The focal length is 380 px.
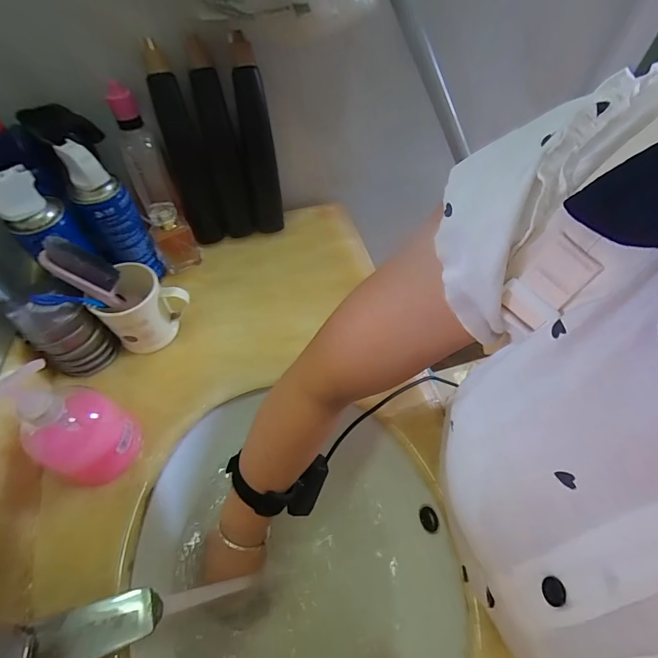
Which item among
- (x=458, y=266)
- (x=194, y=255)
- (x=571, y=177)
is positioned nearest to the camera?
(x=571, y=177)

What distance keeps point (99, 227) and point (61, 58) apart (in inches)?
6.94

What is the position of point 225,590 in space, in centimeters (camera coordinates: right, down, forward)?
(-10.5, 26.4, 38.0)

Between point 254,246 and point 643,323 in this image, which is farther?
point 254,246

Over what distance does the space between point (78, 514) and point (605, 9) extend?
3.126 feet

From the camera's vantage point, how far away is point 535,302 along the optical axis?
20.3 cm

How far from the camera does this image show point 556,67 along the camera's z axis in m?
0.593

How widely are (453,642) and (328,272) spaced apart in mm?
490

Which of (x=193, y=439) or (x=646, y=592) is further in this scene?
(x=193, y=439)

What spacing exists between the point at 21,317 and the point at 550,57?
801mm

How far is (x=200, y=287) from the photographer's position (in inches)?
22.55

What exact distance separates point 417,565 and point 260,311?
394 millimetres

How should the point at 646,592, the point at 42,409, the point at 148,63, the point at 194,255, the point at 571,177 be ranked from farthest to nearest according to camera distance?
the point at 194,255, the point at 148,63, the point at 42,409, the point at 571,177, the point at 646,592

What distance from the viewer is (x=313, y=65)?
1.507 feet

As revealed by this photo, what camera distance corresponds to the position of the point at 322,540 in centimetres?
47.7

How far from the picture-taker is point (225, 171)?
22.22 inches

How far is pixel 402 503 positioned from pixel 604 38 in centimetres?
76.6

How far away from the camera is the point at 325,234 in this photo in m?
0.634

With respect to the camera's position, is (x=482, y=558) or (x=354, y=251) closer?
(x=482, y=558)

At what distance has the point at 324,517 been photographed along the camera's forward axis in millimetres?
491

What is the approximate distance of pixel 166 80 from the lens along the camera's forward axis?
17.79 inches

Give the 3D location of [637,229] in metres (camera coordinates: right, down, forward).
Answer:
(0.125, -0.040, 0.152)

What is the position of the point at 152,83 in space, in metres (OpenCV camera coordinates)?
(-0.211, -0.294, 0.452)
